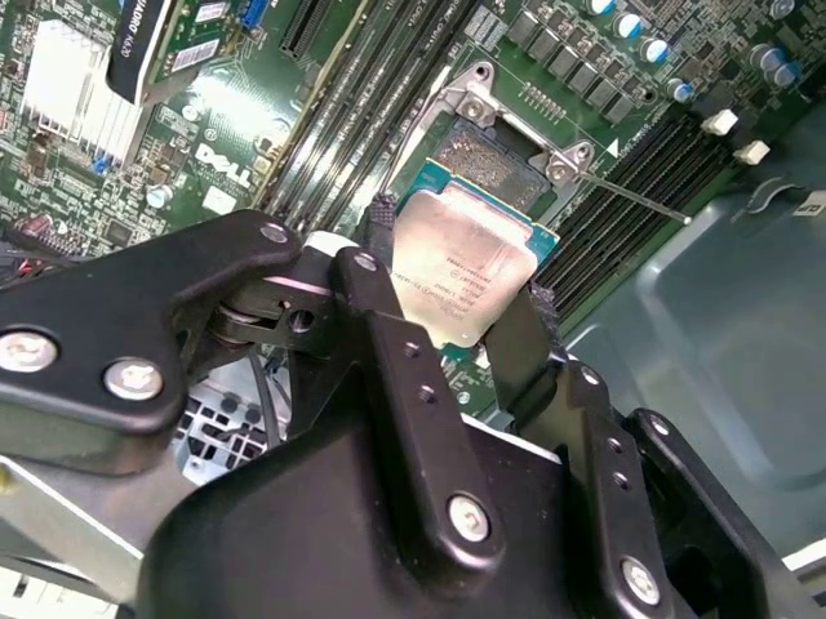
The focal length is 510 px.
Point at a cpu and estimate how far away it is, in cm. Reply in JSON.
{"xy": [458, 258], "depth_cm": 14.4}
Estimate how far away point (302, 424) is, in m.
0.10
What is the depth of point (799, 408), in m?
0.16
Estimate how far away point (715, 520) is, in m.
0.09
